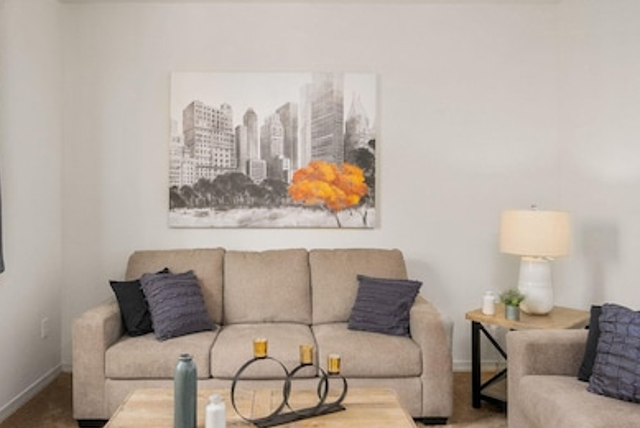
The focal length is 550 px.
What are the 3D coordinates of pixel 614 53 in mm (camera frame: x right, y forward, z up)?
(1887, 3413, 1029)

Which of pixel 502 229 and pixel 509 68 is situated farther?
pixel 509 68

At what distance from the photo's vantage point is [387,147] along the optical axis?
4.13 metres

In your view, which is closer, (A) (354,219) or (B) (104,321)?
(B) (104,321)

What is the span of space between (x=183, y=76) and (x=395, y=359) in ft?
8.27

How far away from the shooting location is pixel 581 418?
2074 millimetres

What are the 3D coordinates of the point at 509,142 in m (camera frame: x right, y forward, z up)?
(1.45, 4.14, 0.55)

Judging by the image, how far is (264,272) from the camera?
3767mm

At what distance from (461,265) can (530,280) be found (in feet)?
2.73

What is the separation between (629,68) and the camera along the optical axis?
3266 millimetres

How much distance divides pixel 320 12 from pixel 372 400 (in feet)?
9.43

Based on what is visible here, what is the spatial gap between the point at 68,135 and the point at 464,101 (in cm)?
300

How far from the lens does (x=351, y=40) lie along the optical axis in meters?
4.09

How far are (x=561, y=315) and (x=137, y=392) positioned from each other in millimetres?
2464

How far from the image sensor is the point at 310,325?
370cm

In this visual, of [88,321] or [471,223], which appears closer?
[88,321]

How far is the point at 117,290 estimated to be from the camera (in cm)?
343

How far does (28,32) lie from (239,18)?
4.64 feet

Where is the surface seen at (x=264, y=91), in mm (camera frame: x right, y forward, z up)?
(-416, 4069, 921)

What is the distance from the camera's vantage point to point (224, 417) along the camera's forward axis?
6.75 ft

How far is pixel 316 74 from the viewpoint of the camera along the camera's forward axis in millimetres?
4073
